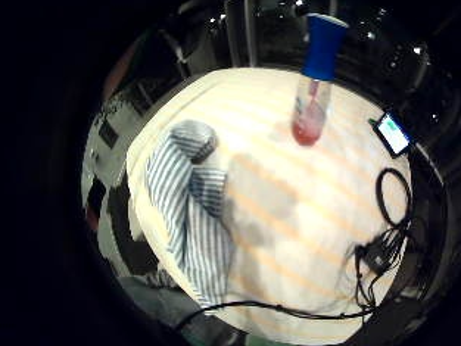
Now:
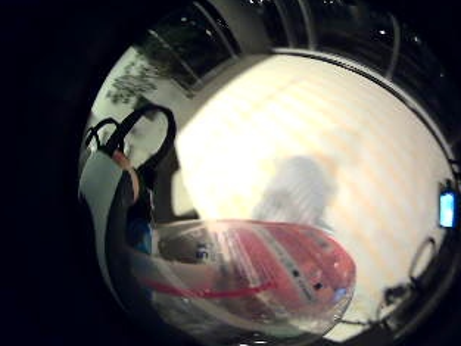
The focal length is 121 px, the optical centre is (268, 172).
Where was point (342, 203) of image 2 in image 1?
[234, 151]
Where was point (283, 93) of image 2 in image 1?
[203, 96]
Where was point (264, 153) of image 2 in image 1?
hidden
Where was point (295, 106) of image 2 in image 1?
[208, 102]
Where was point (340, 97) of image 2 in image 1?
[246, 87]
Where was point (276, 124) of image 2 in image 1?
[191, 116]
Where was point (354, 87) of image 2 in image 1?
[262, 78]
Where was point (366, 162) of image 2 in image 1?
[258, 118]
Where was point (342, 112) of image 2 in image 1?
[243, 95]
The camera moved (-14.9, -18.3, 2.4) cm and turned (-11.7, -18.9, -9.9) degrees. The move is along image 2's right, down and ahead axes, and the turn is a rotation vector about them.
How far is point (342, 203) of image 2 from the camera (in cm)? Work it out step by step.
Same point in image 1: (234, 151)
Lens distortion: too large to triangulate
Depth by eye ~ 24.4 cm
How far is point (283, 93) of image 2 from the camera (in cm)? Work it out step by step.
Same point in image 1: (203, 96)
Lens distortion: too large to triangulate
Depth by eye ~ 40.3 cm
